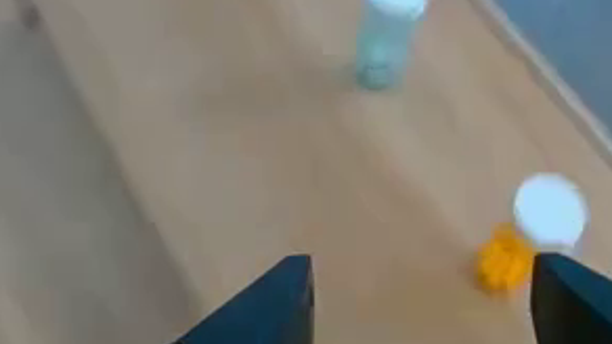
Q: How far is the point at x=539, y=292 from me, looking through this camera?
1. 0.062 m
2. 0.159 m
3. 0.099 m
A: 3.
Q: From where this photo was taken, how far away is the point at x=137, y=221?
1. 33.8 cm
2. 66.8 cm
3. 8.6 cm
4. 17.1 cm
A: 1.
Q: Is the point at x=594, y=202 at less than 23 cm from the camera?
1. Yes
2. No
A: 2.
